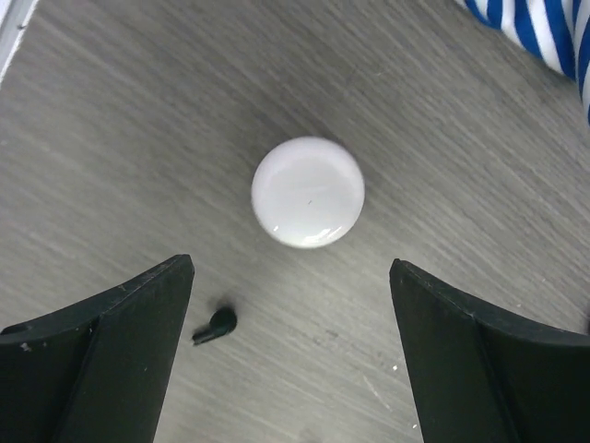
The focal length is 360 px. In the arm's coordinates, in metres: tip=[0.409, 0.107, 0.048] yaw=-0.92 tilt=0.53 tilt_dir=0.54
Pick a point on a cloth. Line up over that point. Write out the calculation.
Cloth: at (551, 28)
Where the gripper would land: (288, 249)
Error right in the picture ≈ 0.091 m
Error up in the picture ≈ 0.089 m
Picture right, in the arm's axes = (cos(yaw), sin(yaw)) = (cos(-0.92), sin(-0.92)) = (0.606, -0.796)
Picture up, in the arm's axes = (-sin(yaw), cos(yaw)) = (0.796, 0.606)
Move = error right × picture right + error up × picture up = 0.091 × (0.606, -0.796) + 0.089 × (0.796, 0.606) = (0.126, -0.019) m
Goal = tip + move = (0.409, 0.107) + (0.126, -0.019) = (0.535, 0.088) m
Length of the move = √(0.126² + (-0.019)²) = 0.127 m
Lined up to begin with (within 0.02 m)? 0.127 ≥ 0.02, so no
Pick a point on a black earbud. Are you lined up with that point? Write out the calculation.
Black earbud: at (224, 320)
Where the gripper would land: (288, 249)
Error right in the picture ≈ -0.033 m
Error up in the picture ≈ -0.048 m
Picture right, in the arm's axes = (cos(yaw), sin(yaw)) = (cos(-0.92), sin(-0.92)) = (0.606, -0.796)
Picture up, in the arm's axes = (-sin(yaw), cos(yaw)) = (0.796, 0.606)
Move = error right × picture right + error up × picture up = -0.033 × (0.606, -0.796) + (-0.048) × (0.796, 0.606) = (-0.058, -0.003) m
Goal = tip + move = (0.409, 0.107) + (-0.058, -0.003) = (0.351, 0.104) m
Length of the move = √((-0.058)² + (-0.003)²) = 0.058 m
Lined up (within 0.02 m)? 0.058 ≥ 0.02, so no
